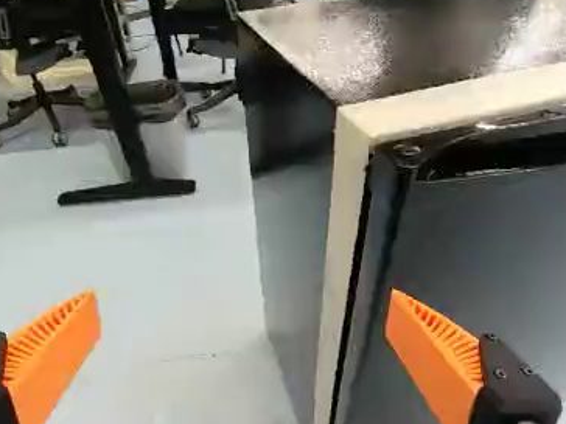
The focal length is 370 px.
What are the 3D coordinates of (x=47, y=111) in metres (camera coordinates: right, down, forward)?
(-1.283, -0.550, 1.909)

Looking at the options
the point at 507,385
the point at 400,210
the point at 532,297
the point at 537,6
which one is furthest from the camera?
the point at 537,6

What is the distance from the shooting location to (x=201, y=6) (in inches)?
62.27

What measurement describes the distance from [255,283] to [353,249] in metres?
0.860

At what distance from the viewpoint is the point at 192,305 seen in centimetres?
107.8

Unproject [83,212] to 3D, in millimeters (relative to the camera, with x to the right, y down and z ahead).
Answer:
(-810, 2, 1433)

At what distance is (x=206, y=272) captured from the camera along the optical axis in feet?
3.854

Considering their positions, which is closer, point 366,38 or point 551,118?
point 551,118

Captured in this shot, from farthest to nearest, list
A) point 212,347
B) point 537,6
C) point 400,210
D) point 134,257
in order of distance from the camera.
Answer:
1. point 134,257
2. point 212,347
3. point 537,6
4. point 400,210

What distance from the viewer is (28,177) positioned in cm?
164.9

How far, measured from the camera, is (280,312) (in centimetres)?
72.4

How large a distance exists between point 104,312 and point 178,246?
1.060 ft

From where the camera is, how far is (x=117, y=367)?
93.6 cm

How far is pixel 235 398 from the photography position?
874 mm

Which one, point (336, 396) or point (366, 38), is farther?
point (336, 396)

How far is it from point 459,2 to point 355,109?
32.1cm

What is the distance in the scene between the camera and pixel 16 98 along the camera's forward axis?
7.963 ft

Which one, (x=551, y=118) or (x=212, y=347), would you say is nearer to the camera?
(x=551, y=118)

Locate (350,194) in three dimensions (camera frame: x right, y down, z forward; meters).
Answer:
(0.051, -0.012, 0.289)

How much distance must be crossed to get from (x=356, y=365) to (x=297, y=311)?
0.707 ft

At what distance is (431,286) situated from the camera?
0.991 feet

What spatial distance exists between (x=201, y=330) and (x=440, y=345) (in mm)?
963

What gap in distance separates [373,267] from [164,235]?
1149 mm
